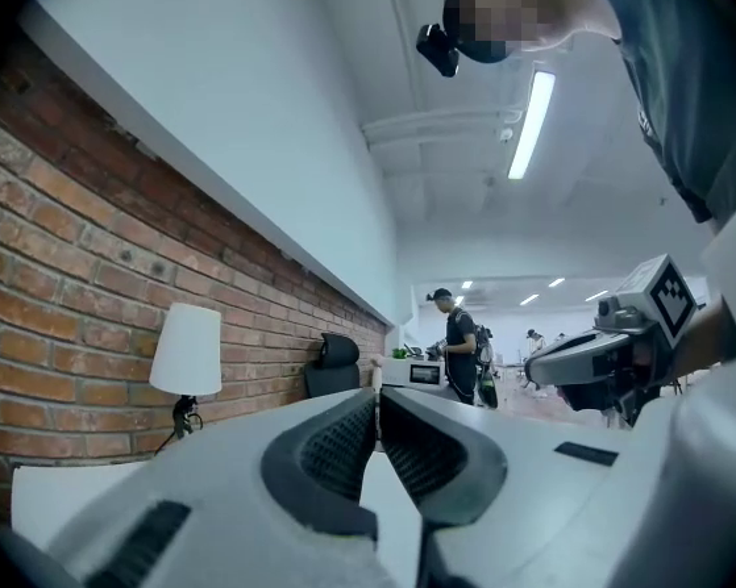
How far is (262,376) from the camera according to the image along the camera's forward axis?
66.5cm

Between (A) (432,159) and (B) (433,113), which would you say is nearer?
(B) (433,113)

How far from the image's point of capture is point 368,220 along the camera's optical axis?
1.588 metres

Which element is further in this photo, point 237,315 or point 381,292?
point 381,292

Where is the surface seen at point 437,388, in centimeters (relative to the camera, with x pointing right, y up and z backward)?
(60.9, -83.9, -159.3)

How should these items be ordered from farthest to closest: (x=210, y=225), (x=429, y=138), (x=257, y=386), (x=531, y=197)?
(x=531, y=197) → (x=429, y=138) → (x=257, y=386) → (x=210, y=225)

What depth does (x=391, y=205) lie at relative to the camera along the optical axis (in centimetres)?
277.8

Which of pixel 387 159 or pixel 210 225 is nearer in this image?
pixel 210 225

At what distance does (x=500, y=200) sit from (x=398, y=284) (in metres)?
2.081

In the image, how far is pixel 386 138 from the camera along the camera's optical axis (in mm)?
1599

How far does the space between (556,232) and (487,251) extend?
120.6 cm

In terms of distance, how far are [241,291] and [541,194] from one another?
3.677 metres

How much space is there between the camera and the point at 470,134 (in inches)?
53.59

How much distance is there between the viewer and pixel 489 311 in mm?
3811

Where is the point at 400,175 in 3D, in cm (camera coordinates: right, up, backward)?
(39.9, 146.9, -221.8)

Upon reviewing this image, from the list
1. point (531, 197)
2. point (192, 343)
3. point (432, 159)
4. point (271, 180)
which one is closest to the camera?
point (192, 343)

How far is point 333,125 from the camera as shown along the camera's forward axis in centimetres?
95.2

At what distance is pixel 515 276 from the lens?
239.2 cm

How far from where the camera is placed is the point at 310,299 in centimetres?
101.2

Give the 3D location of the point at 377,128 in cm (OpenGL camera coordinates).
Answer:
(7.2, 147.8, -145.9)

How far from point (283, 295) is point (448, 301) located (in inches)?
64.13

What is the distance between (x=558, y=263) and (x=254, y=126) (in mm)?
3545

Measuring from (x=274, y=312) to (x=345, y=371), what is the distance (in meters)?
0.552
